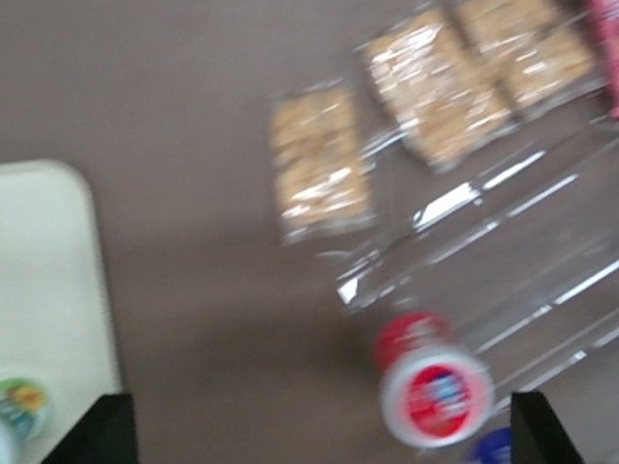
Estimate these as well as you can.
| the surface at 181,35 camera distance | 490 mm. |
| the surface at 254,181 observed depth | 510 mm. |
| depth of the surface at 69,54 | 493 mm. |
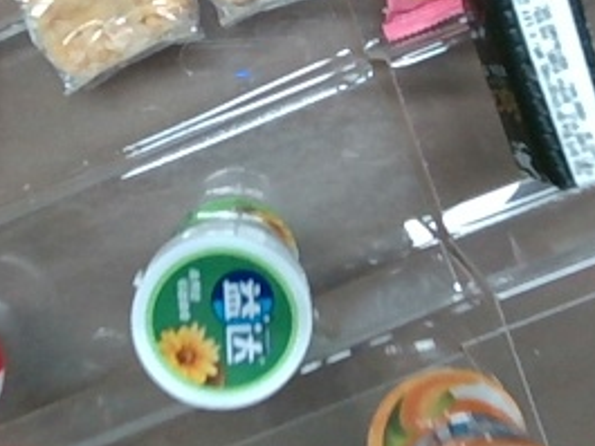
| the surface at 23,128 camera distance | 416 mm. |
| the surface at 293,305 observed depth | 262 mm. |
| depth of the surface at 55,21 | 372 mm. |
